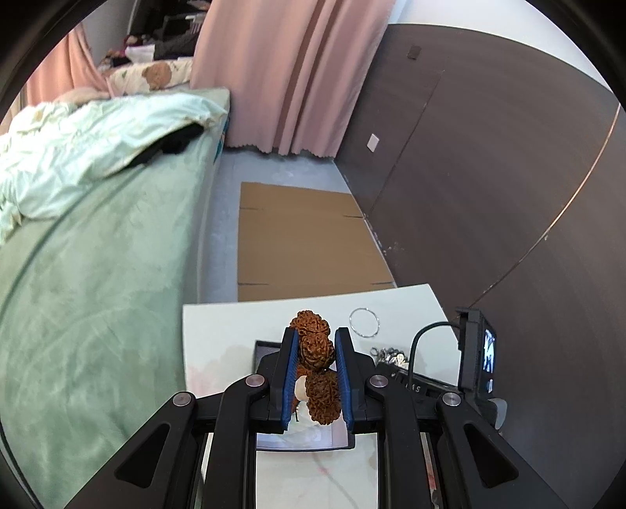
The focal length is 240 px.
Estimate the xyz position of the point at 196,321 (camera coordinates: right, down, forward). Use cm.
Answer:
(-15.4, 6.4, 28.1)

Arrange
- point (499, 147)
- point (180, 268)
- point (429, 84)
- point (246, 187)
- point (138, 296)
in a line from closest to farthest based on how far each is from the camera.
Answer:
point (138, 296) → point (180, 268) → point (499, 147) → point (429, 84) → point (246, 187)

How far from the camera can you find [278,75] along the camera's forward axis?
3.344 ft

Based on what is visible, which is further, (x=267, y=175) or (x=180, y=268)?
(x=267, y=175)

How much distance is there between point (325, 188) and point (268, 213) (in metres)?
0.469

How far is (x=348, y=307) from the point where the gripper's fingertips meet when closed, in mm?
243

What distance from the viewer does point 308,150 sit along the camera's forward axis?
1538 mm

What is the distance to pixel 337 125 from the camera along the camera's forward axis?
1.381 m

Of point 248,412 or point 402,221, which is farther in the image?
point 402,221

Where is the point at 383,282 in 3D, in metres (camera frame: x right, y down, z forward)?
(0.302, 0.045, 1.043)

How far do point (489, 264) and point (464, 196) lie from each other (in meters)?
0.252

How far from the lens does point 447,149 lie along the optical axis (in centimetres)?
73.5

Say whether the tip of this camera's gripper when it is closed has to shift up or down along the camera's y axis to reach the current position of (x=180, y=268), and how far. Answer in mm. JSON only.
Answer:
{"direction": "up", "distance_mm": 41}

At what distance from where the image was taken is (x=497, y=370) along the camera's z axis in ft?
1.775

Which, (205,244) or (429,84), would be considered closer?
(205,244)

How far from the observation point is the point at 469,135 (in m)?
0.621

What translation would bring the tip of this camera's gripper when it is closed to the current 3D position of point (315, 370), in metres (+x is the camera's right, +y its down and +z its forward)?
(0.000, 0.015, -0.016)

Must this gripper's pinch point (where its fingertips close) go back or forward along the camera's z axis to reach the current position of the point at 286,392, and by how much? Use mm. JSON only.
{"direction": "back", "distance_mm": 56}

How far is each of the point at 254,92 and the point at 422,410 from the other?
5.116ft

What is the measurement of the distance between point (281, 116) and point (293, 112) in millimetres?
82

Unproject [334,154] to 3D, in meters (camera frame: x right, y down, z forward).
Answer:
(0.140, -0.843, 1.582)

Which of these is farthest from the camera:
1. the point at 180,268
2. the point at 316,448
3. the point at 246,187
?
the point at 246,187

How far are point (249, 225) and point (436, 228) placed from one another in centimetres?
78.8

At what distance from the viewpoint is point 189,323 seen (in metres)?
0.277

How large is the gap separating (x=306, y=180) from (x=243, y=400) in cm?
148.5

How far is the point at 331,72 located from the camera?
1060 mm

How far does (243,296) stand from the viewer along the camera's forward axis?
81.6 cm
